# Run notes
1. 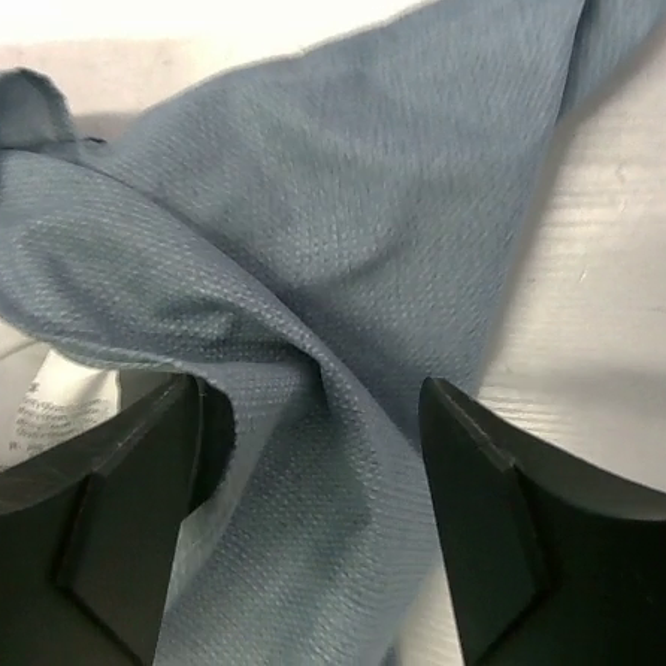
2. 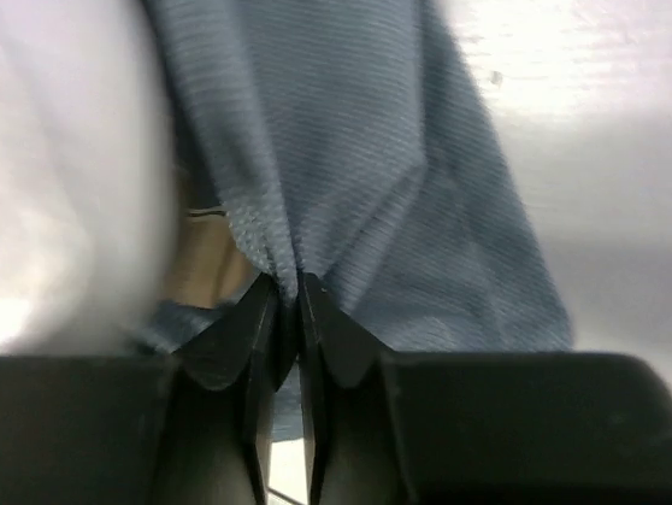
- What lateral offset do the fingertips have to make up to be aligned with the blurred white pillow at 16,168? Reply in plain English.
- Roughly 8 cm left.
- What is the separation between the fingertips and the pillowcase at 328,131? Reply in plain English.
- About 5 cm.
